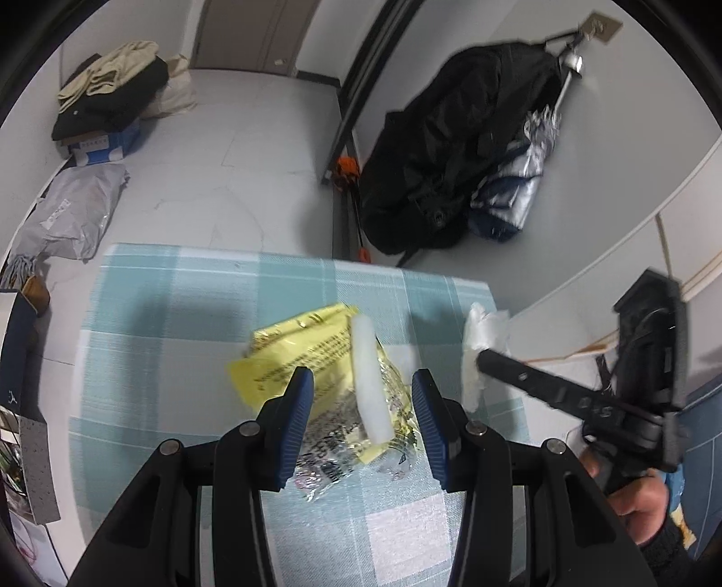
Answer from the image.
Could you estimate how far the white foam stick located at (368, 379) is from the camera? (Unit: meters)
It's 0.190m away.

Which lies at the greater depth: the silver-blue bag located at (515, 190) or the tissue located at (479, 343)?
Farther: the silver-blue bag

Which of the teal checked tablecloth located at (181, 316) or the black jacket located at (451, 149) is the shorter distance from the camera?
The teal checked tablecloth.

